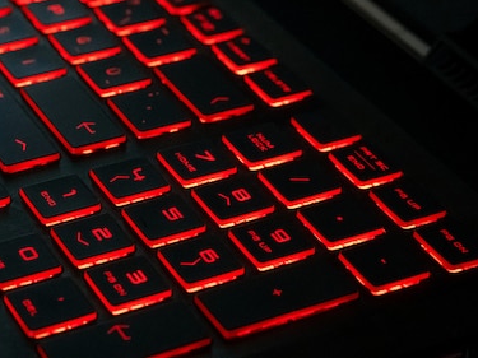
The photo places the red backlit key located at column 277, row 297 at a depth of 34.4 centimetres.
